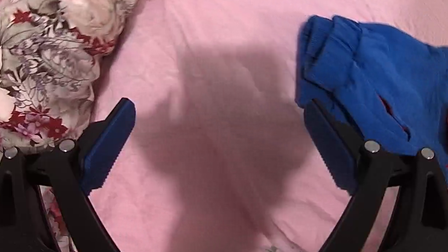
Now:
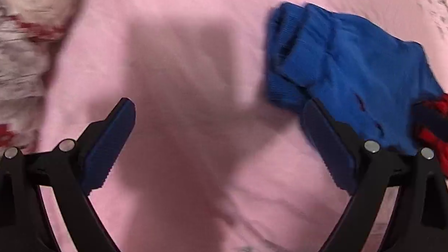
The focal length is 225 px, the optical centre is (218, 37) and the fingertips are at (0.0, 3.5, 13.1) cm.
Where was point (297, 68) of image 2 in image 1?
[322, 74]
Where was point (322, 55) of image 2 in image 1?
[348, 61]
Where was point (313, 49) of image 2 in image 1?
[337, 56]
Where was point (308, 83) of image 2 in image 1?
[333, 87]
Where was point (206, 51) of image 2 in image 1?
[243, 62]
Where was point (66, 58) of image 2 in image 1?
[117, 69]
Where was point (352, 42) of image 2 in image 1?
[378, 49]
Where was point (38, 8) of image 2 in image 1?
[93, 24]
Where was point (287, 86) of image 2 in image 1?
[316, 92]
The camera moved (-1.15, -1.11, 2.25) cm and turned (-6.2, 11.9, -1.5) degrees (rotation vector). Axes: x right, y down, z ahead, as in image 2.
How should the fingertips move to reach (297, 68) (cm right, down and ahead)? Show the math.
Match in image 1: (322, 74)
Lens distortion: too large to triangulate
Estimated depth ≈ 17.9 cm
Right of the camera ≈ 6.6 cm
Down from the camera ≈ 2.6 cm
Offset = (right, down, depth) - fingertips = (6.6, 2.6, 17.9) - (0.0, 3.5, 13.1) = (6.6, -0.9, 4.8) cm
Between the fingers? no
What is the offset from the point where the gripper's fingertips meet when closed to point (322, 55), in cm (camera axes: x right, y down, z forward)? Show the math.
Match in image 1: (348, 61)
Lens distortion: too large to triangulate
Estimated depth ≈ 19.1 cm
Right of the camera ≈ 9.6 cm
Down from the camera ≈ 1.6 cm
Offset = (right, down, depth) - fingertips = (9.6, 1.6, 19.1) - (0.0, 3.5, 13.1) = (9.6, -1.9, 6.0) cm
Between the fingers? no
